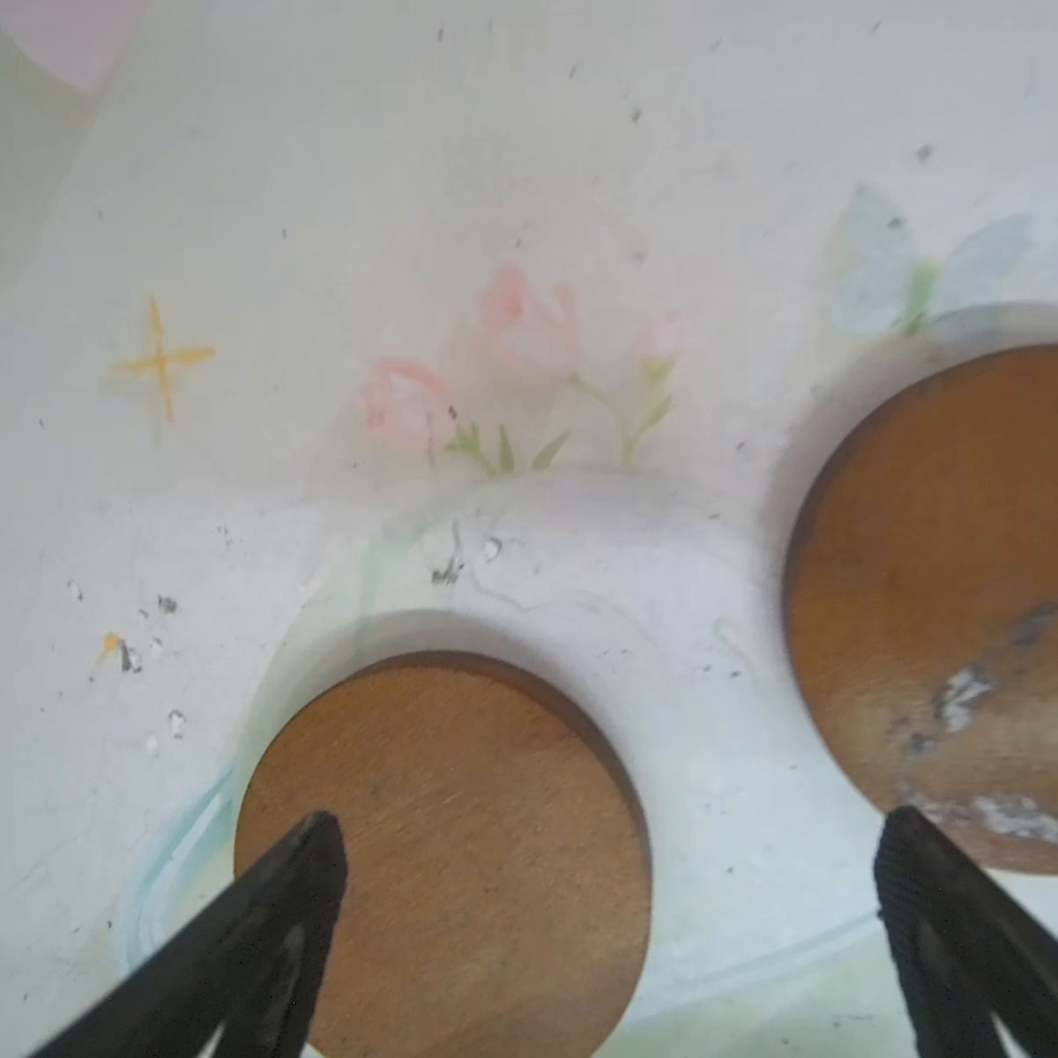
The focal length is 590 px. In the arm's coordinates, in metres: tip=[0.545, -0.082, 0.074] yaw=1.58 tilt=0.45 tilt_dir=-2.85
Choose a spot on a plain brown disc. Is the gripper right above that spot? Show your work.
Plain brown disc: pixel (467, 777)
Where the gripper would land: (638, 714)
Error right in the picture ≈ -0.042 m
Error up in the picture ≈ -0.013 m
Picture right, in the arm's axes = (cos(yaw), sin(yaw)) = (cos(1.58), sin(1.58)) = (-0.009, 1.000)
Picture up, in the arm's axes = (-sin(yaw), cos(yaw)) = (-1.000, -0.009)
Move = error right × picture right + error up × picture up = -0.042 × (-0.009, 1.000) + (-0.013) × (-1.000, -0.009) = (0.013, -0.042) m
Goal = tip + move = (0.545, -0.082) + (0.013, -0.042) = (0.558, -0.124) m
Distance to move = √(0.013² + (-0.042)²) = 0.044 m
Lined up (within 0.02 m)? 0.044 ≥ 0.02, so no
